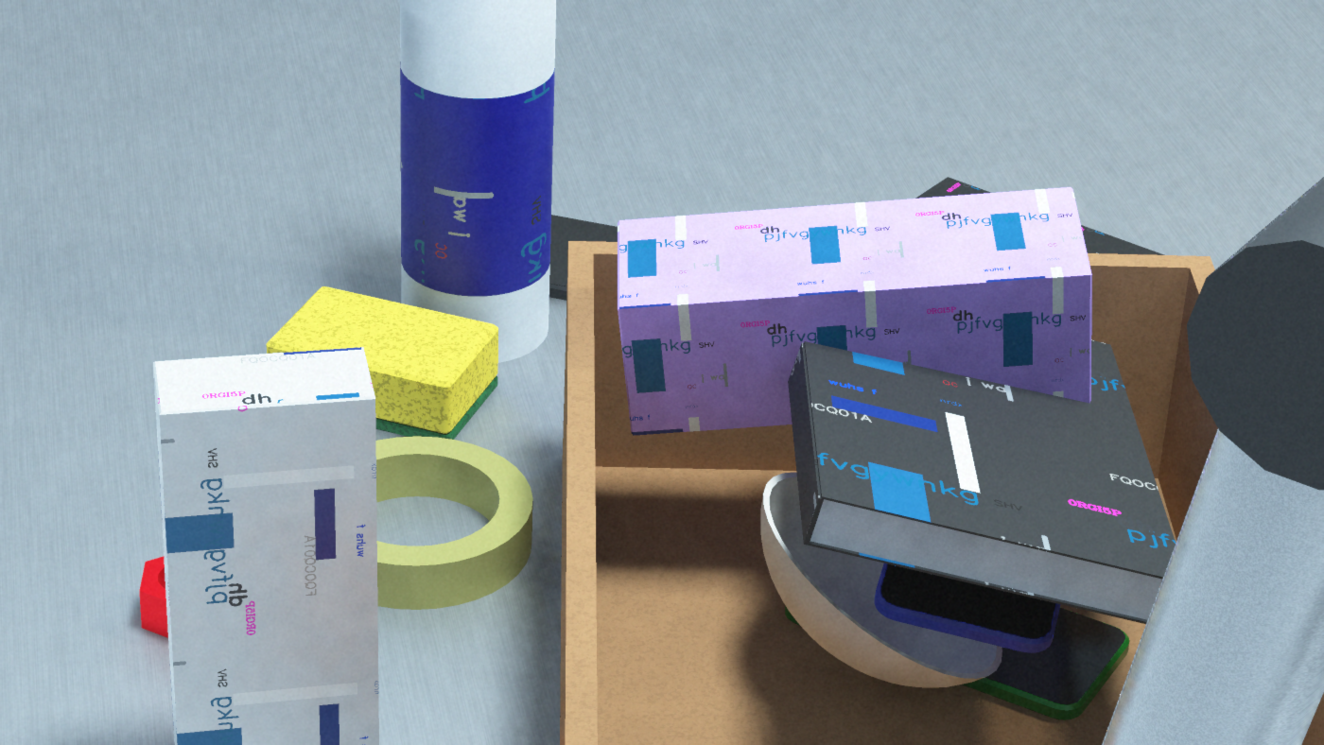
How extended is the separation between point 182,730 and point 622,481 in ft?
0.99

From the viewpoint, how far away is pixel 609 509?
141.0 cm

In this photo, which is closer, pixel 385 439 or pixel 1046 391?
pixel 1046 391

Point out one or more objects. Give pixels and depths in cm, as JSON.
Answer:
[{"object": "book", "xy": [980, 479], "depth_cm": 121.2}]

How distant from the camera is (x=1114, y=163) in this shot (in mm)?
1745

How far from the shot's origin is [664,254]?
1.31 m

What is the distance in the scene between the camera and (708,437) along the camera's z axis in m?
1.43

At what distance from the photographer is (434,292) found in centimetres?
150.6

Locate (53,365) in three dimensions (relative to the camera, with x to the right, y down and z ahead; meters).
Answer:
(-0.306, -0.004, 1.505)

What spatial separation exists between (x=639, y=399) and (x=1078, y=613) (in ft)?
0.74

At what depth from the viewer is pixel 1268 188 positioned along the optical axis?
67.91 inches

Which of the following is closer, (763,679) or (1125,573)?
(1125,573)

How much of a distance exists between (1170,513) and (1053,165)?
368 mm

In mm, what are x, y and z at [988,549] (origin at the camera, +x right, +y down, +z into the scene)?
(128, 69, 1173)

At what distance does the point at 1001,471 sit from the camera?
122.4 centimetres

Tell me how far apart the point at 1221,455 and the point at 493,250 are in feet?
2.81

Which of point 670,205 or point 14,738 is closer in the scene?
point 14,738

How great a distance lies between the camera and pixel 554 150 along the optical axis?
68.08 inches
